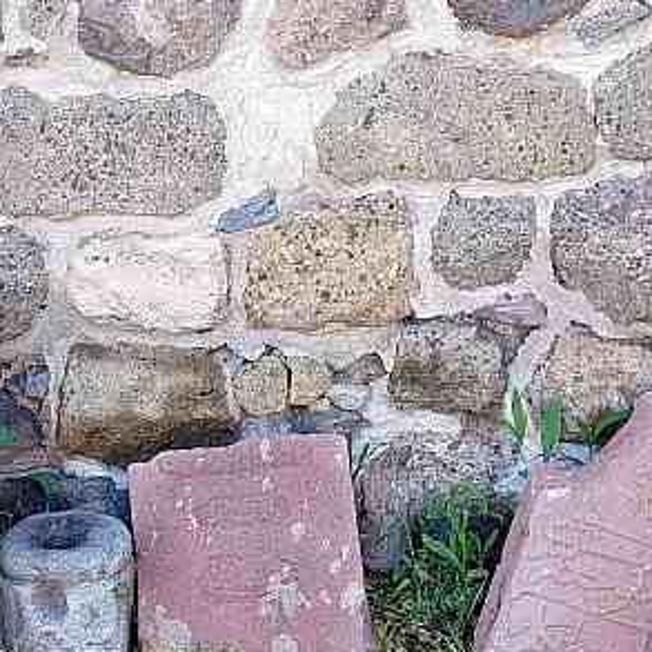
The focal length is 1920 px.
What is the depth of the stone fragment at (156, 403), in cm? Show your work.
Endpoints: (56, 418), (236, 421)
Actual size ≈ 33.1 cm
Size in the image = √((236 - 56)² + (421 - 418)²) = 180 px
Distance from the camera = focal length × actual size / size in the image = 1920 × 33.1 / 180 = 353.1 cm
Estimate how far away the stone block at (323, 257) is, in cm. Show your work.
Endpoints: (231, 264), (413, 264)
Actual size ≈ 35.9 cm
Size in the image = 413 - 231 = 182 px
Distance from the camera = focal length × actual size / size in the image = 1920 × 35.9 / 182 = 378.7 cm
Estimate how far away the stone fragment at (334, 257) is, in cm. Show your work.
Endpoints: (232, 265), (413, 265)
Actual size ≈ 35.7 cm
Size in the image = 413 - 232 = 181 px
Distance from the camera = focal length × actual size / size in the image = 1920 × 35.7 / 181 = 378.7 cm
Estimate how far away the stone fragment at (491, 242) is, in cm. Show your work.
Endpoints: (432, 242), (533, 242)
Actual size ≈ 18.8 cm
Size in the image = 533 - 432 = 101 px
Distance from the camera = focal length × actual size / size in the image = 1920 × 18.8 / 101 = 357.4 cm
